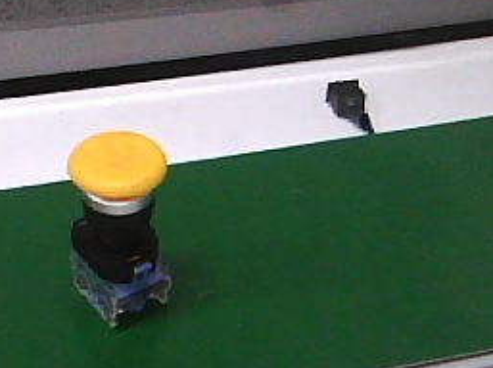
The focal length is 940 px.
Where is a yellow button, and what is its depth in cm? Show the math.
Pixel: (114, 165)
Edges: (68, 165), (165, 165)
Apparent size = 165 - 68 = 97 px
Physical size ≈ 3.6 cm
Depth = focal length * physical size / apparent size = 940 * 3.6 / 97 = 34.9 cm
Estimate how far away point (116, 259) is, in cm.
36.6
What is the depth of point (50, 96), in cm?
63.3
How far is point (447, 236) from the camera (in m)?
0.44
